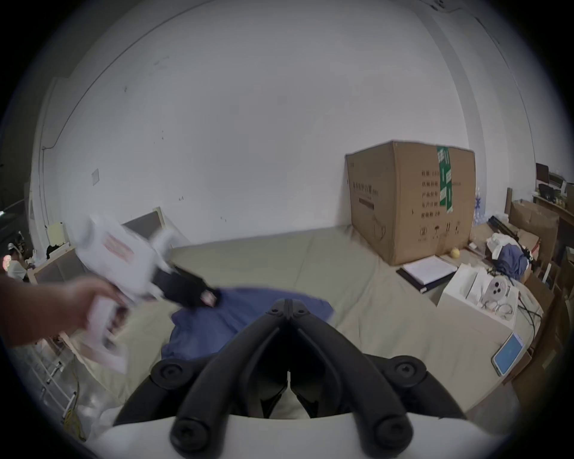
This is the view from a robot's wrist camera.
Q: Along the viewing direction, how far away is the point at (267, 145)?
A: 104.0cm
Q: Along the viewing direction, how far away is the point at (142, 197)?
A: 116.0cm
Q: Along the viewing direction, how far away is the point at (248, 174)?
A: 110.5cm
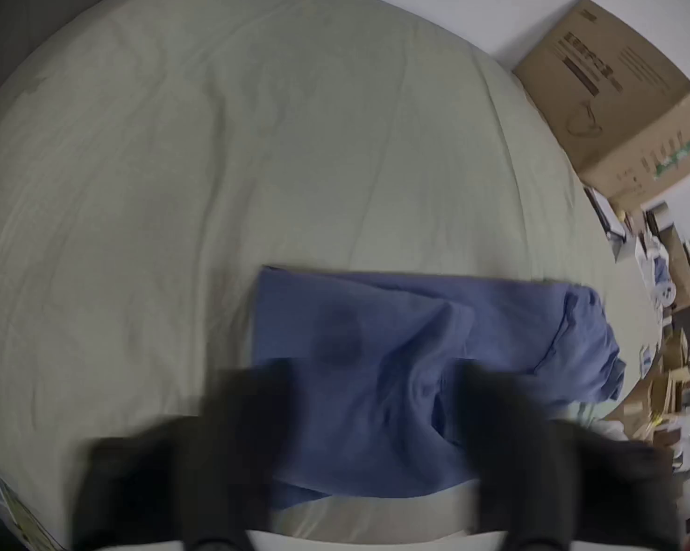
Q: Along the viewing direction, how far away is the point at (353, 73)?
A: 30.6cm
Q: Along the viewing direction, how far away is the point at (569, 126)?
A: 52.0cm
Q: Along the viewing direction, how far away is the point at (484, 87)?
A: 46.3cm
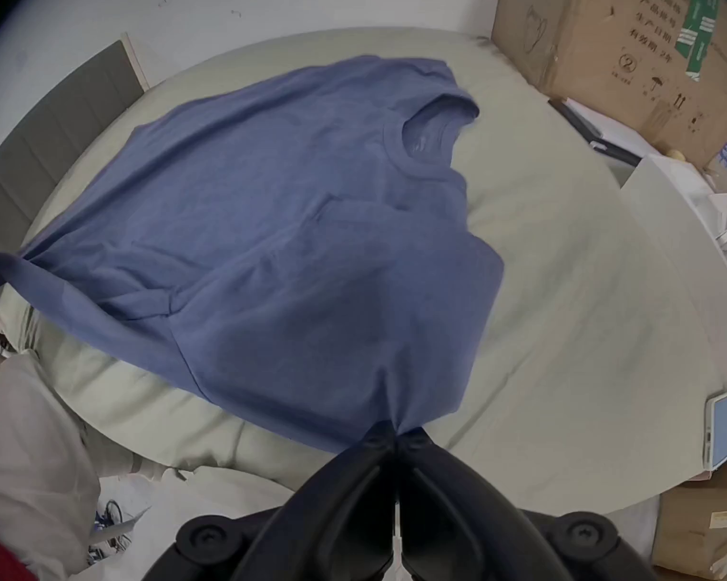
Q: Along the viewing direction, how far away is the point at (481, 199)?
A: 20.2cm
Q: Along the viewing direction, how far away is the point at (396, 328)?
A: 13.9cm
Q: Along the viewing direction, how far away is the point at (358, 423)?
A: 12.0cm
